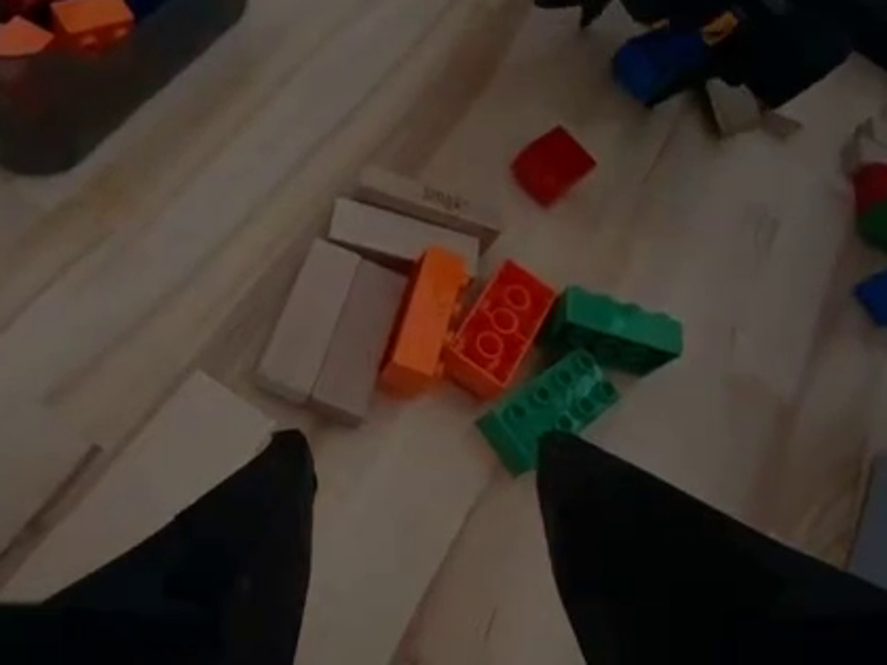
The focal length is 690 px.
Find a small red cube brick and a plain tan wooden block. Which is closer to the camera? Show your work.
Small red cube brick: pixel (556, 163), depth ≈ 37.4 cm
Plain tan wooden block: pixel (400, 195), depth ≈ 33.7 cm
Compare the depths: 33.7 < 37.4
Answer: plain tan wooden block
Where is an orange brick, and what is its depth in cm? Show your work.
Position in the image: (410, 372)
Edges: (403, 396), (447, 251)
Size in pixels = √((447 − 403)² + (396 − 251)²) = 152 px
Physical size ≈ 7.1 cm
Depth = focal length × physical size ÷ size in pixels = 690 × 7.1 ÷ 152 = 32.2 cm
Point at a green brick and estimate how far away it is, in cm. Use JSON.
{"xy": [569, 393], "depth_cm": 32.1}
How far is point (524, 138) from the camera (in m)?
0.407
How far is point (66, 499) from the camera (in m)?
0.264
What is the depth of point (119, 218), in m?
0.316
